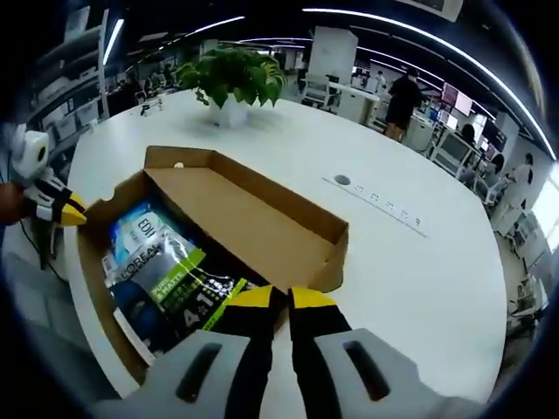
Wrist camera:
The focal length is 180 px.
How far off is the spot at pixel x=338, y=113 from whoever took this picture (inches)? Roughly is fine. 105 in.
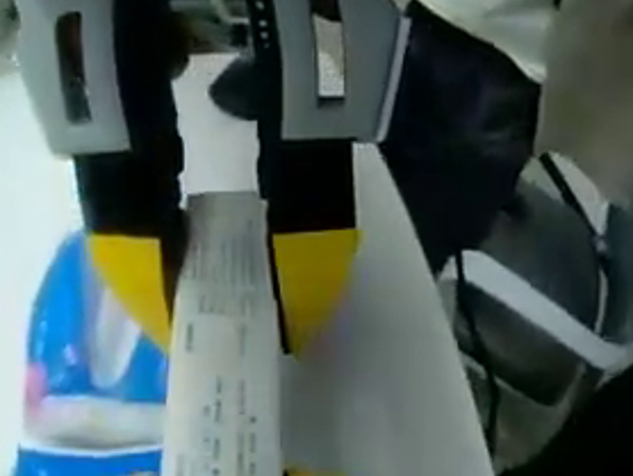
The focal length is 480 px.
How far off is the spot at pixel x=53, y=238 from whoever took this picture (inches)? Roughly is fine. 11 in.
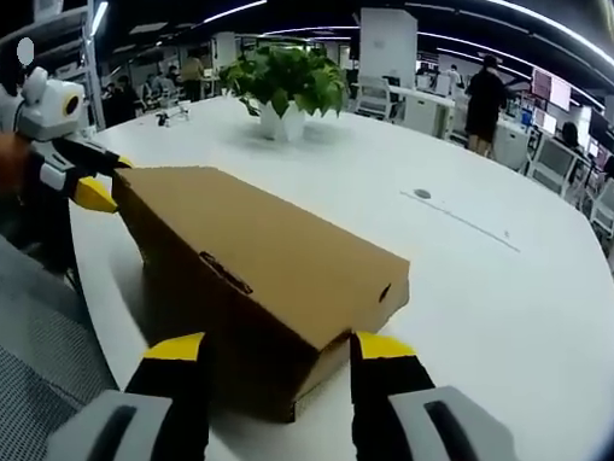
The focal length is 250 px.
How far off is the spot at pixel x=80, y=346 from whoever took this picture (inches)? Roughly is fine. 7 in.
